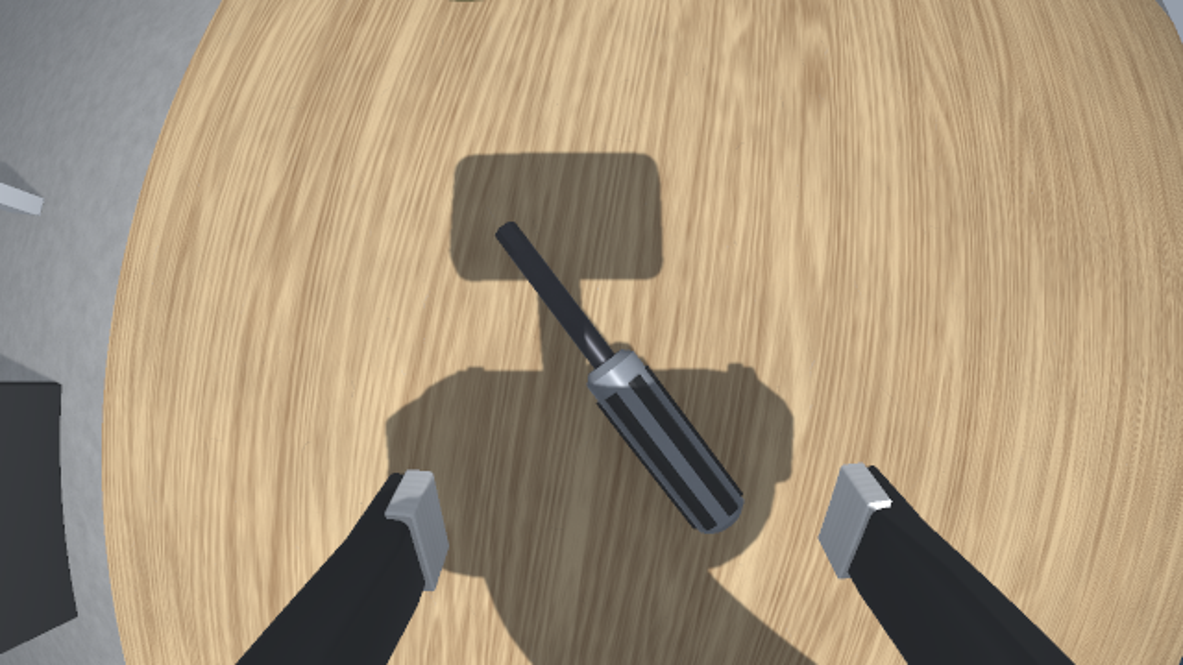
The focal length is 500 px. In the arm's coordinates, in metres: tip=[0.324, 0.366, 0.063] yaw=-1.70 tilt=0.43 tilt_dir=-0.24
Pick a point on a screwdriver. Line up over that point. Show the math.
Screwdriver: at (636, 405)
Going straight down, the gripper lands at: (609, 451)
Offset right in the picture: about 0.008 m
Offset up in the picture: about 0.019 m
Picture right, in the arm's axes = (cos(yaw), sin(yaw)) = (cos(-1.70), sin(-1.70)) = (-0.129, -0.992)
Picture up, in the arm's axes = (-sin(yaw), cos(yaw)) = (0.992, -0.129)
Move = offset right * picture right + offset up * picture up = 0.008 * (-0.129, -0.992) + 0.019 * (0.992, -0.129) = (0.018, -0.010) m
New position = tip + move = (0.324, 0.366) + (0.018, -0.010) = (0.342, 0.356) m
Distance to move = sqrt(0.018^2 + (-0.010)^2) = 0.021 m
Lined up before moving (within 0.02 m)? 0.021 >= 0.02, so no
